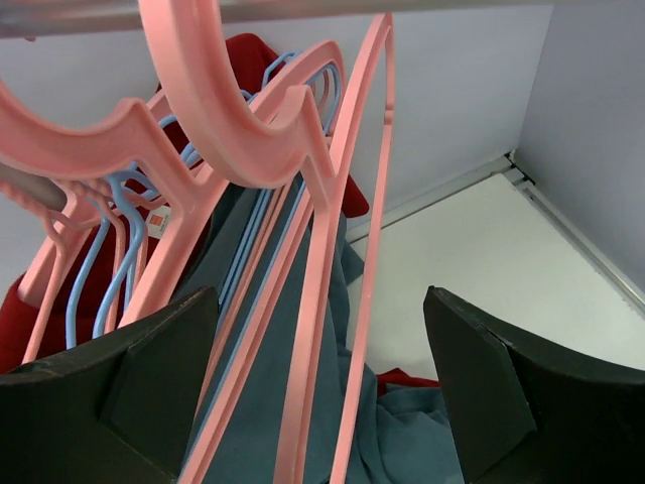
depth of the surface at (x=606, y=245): 51.6 centimetres.
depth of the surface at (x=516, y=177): 60.4 centimetres.
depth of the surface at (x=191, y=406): 12.0 centimetres.
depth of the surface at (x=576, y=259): 50.5 centimetres.
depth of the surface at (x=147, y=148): 14.5 centimetres.
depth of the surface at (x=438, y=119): 50.6 centimetres.
